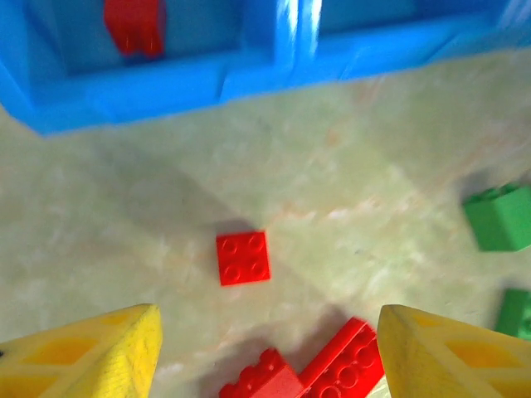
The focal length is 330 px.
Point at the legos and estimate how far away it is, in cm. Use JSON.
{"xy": [243, 258], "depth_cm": 20.1}
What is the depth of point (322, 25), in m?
0.257
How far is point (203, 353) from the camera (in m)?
0.208
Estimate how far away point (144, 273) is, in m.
0.211
